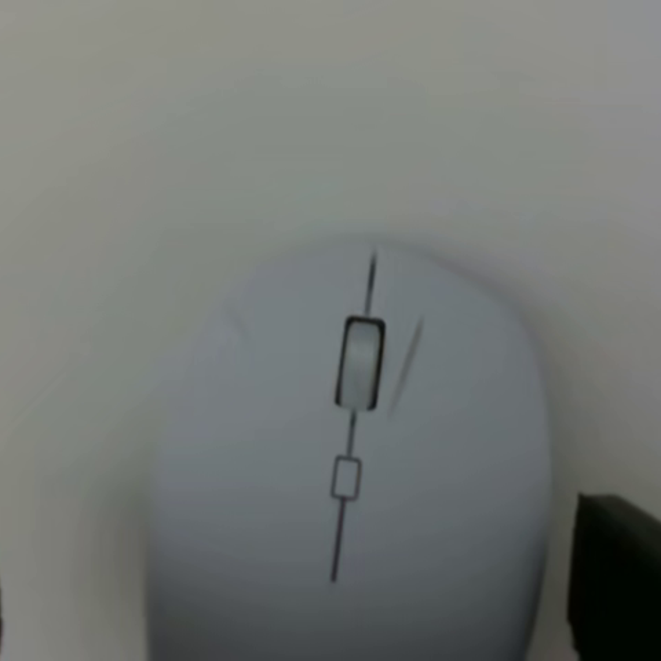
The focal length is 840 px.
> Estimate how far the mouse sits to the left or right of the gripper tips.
Right 0.014 metres
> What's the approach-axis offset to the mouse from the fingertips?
About 0.020 metres
